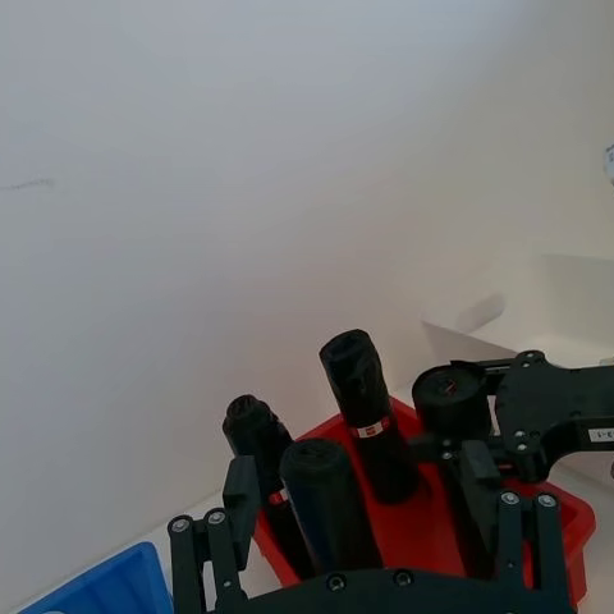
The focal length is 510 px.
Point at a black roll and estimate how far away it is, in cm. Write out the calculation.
Location: (317, 473)
Endpoints: (297, 519), (362, 496)
Apparent size = sqrt((362 - 297)^2 + (519 - 496)^2) = 69 px
Real size: about 3.9 cm
Depth = focal length * real size / apparent size = 510 * 3.9 / 69 = 28.8 cm
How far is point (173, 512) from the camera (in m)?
0.526
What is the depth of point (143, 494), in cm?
50.8
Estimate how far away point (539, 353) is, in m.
0.311
